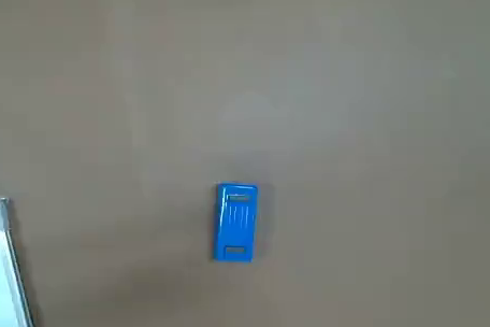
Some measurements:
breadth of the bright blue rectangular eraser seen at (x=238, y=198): 5 centimetres
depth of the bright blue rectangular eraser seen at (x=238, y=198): 56 centimetres
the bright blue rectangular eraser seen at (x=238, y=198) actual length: 11 centimetres
